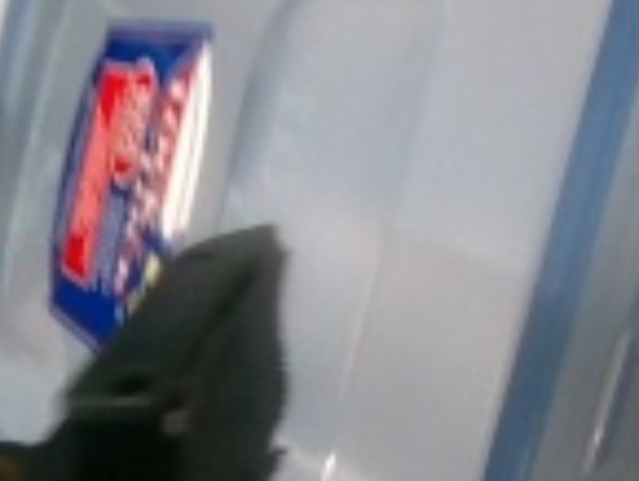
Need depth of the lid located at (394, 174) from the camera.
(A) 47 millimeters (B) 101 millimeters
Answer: B
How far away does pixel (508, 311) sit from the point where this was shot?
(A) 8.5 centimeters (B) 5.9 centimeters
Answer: A
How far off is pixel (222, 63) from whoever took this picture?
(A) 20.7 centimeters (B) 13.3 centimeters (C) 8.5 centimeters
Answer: B
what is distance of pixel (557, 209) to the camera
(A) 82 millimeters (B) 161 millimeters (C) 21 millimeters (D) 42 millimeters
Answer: A
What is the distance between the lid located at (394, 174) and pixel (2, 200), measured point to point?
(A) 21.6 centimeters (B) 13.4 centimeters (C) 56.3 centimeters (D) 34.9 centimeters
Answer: B
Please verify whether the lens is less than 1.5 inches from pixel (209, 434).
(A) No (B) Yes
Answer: A
